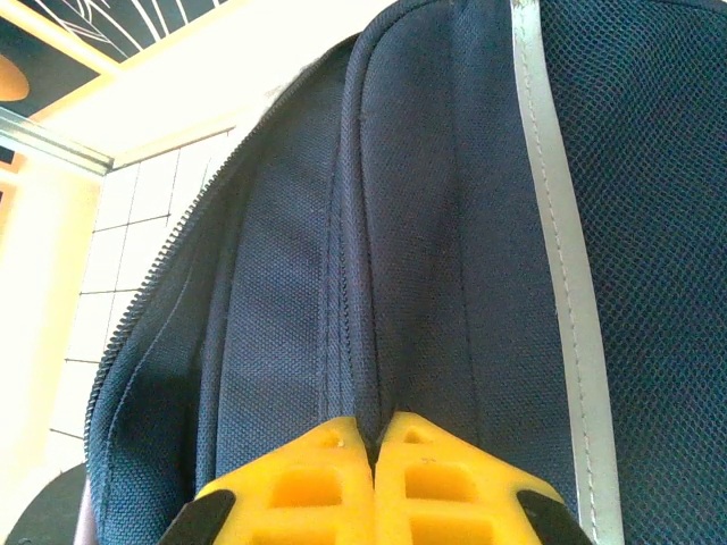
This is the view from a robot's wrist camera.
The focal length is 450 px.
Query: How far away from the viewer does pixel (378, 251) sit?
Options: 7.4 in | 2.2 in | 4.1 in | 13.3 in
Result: 4.1 in
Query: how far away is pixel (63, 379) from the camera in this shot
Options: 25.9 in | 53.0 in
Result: 25.9 in
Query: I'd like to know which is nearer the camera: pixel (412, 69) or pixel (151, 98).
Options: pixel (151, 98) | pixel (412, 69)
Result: pixel (412, 69)
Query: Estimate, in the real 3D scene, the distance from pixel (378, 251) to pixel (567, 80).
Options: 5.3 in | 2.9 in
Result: 2.9 in
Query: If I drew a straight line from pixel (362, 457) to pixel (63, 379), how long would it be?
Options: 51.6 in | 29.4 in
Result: 29.4 in
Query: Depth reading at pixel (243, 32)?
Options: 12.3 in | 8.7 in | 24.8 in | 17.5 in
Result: 17.5 in
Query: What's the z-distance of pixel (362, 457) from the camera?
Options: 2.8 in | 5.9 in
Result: 2.8 in
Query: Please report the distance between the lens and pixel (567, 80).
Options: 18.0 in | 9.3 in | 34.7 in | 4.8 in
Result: 4.8 in
